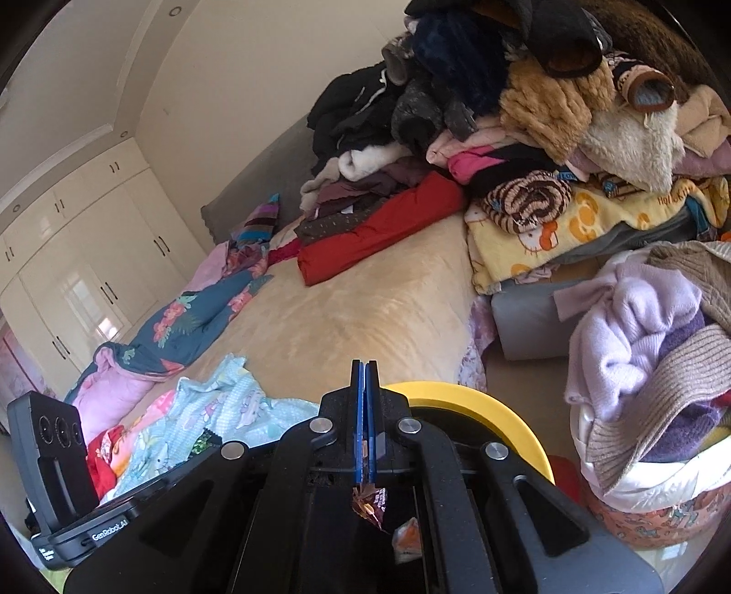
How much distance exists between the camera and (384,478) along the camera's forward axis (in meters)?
0.067

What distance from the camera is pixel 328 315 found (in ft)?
1.941

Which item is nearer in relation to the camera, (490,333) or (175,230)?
(490,333)

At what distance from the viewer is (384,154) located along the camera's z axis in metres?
0.737

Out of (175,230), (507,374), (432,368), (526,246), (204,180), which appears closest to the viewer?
(432,368)

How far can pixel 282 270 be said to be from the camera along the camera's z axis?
47.52 inches

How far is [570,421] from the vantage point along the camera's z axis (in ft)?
0.952

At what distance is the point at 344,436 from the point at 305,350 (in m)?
0.458

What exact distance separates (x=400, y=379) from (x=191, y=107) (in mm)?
2591

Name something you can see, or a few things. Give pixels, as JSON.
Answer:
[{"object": "brown wrapper", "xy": [368, 498]}]

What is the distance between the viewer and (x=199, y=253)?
2826 millimetres

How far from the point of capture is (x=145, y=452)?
44.4cm

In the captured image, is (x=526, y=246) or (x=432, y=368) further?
(x=526, y=246)

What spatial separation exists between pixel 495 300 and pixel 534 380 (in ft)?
0.765

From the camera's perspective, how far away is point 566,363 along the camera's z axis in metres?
0.561

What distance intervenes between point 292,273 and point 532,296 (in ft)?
2.798

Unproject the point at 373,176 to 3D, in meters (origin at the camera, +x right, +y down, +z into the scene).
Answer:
(0.028, -0.368, 0.778)

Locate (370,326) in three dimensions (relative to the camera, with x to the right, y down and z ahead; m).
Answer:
(0.012, 0.044, 0.479)
